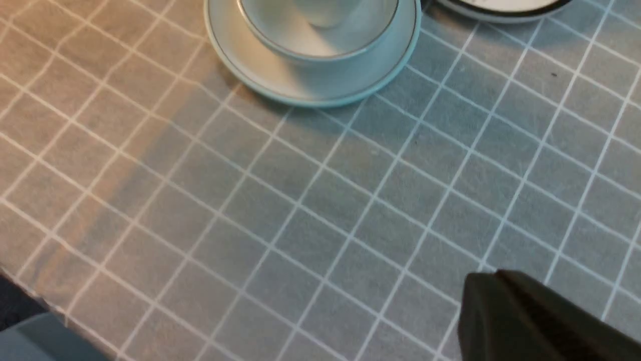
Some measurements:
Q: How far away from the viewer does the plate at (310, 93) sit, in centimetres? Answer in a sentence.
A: The distance between the lens and the plate at (310, 93) is 36.7 centimetres.
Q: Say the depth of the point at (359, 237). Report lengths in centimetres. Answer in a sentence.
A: From the viewpoint of this photo, the point at (359, 237) is 34.7 centimetres away.
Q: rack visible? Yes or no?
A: no
